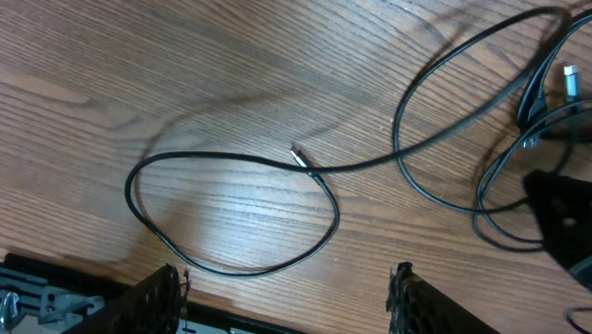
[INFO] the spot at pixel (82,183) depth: 30.8 cm
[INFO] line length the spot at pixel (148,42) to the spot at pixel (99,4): 4.1 cm
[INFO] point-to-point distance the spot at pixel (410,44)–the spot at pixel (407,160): 10.3 cm
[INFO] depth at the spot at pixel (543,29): 25.6 cm
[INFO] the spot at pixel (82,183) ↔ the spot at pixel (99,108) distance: 8.2 cm
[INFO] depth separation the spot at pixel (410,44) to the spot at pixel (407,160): 4.7 cm
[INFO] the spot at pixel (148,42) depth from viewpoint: 25.3 cm
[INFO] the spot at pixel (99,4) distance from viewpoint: 24.0 cm
